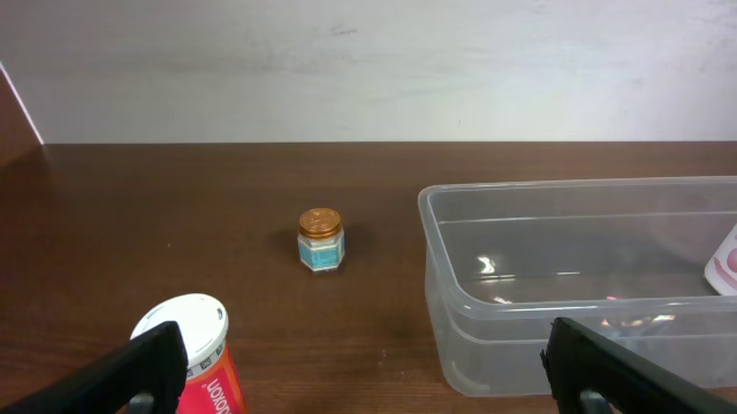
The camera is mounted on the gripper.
If a tool must reach the gold-lidded Tiger Balm jar from the side not facing the white cap at (196, 309), is that left or right, from the camera's view?
right

Imagine showing someone this image flipped left-to-right; which object would they see farther left, the gold-lidded Tiger Balm jar or the white cap at (196, 309)?
the gold-lidded Tiger Balm jar

